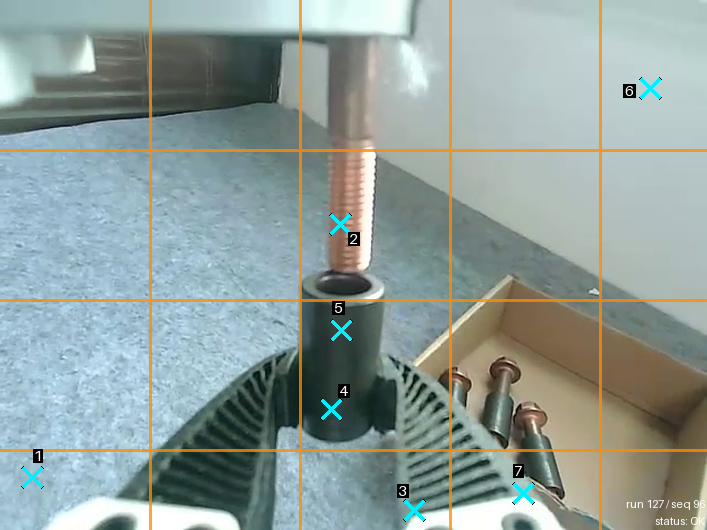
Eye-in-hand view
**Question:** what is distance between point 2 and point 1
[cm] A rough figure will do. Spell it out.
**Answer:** twenty-four centimetres

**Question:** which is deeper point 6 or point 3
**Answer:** point 6

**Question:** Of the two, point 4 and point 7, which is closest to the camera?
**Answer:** point 7

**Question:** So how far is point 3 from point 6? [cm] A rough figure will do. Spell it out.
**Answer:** forty-four centimetres

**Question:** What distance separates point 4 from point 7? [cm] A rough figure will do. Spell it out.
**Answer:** four centimetres

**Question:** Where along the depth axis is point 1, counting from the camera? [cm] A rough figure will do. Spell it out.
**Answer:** twenty-five centimetres

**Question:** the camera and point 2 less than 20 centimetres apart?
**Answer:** yes

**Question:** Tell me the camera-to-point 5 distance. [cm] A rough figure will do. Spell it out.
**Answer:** ten centimetres

